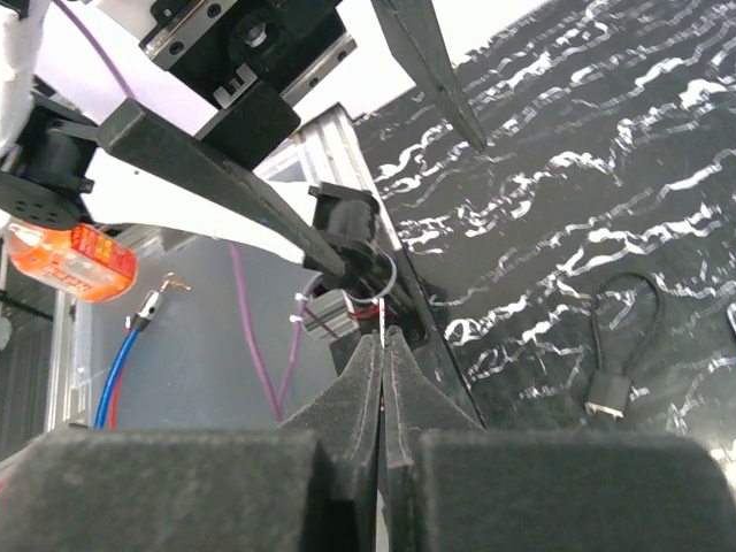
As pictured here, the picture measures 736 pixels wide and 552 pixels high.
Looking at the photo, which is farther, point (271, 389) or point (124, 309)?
point (124, 309)

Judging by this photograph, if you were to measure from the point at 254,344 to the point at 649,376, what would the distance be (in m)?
0.440

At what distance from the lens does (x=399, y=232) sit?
606 mm

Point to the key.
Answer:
[381, 313]

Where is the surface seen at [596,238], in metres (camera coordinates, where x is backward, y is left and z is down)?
(-0.489, -0.229, -0.037)

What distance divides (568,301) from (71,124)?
45.9 centimetres

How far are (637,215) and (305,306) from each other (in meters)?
0.374

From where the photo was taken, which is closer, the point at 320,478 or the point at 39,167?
the point at 320,478

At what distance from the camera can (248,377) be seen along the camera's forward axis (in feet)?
2.005

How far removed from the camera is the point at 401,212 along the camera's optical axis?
618 mm

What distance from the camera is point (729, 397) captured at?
38.0 cm

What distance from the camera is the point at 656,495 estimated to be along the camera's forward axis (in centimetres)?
3.0

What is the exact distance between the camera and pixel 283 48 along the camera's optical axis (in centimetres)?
22.4

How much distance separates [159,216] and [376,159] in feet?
1.082

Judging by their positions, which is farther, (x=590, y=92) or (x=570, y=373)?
(x=590, y=92)

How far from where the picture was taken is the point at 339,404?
91mm

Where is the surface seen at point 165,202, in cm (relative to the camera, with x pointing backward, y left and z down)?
(-42.3, 16.9, -6.1)

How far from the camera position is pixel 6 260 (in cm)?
265.8
